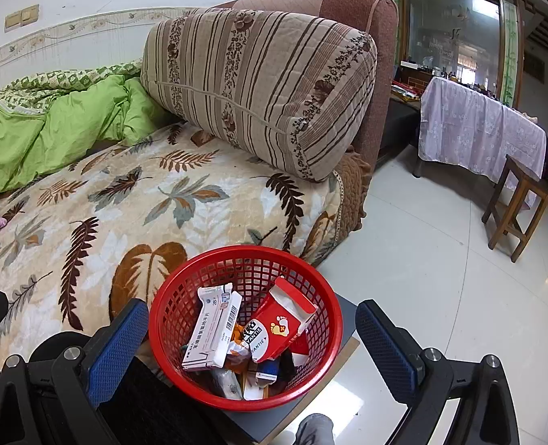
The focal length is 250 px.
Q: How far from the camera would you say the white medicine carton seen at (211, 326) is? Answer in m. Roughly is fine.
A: 0.27 m, roughly.
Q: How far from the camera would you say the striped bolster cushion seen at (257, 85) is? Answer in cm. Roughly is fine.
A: About 44 cm from the camera.
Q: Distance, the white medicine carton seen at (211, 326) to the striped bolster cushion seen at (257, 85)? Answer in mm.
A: Around 436 mm.
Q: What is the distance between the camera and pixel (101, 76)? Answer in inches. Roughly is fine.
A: Its depth is about 25 in.
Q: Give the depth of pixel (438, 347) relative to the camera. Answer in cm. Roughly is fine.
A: About 61 cm from the camera.
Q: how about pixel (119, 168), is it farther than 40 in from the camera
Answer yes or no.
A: no
